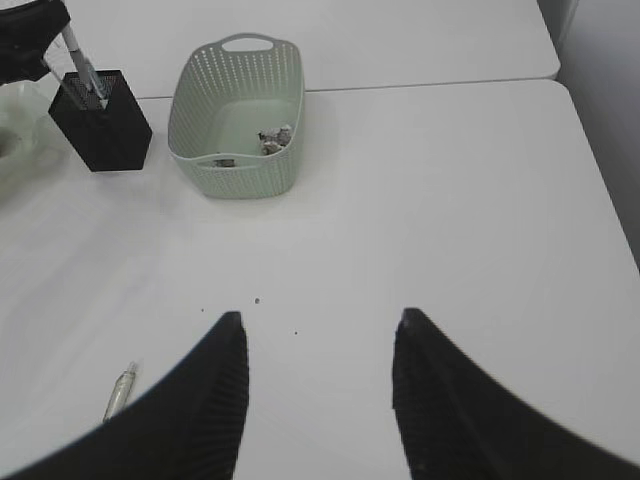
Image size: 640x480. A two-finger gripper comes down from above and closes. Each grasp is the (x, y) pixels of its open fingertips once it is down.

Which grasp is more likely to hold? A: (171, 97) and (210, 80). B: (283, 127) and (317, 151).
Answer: B

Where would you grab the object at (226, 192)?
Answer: [[286, 119], [321, 119]]

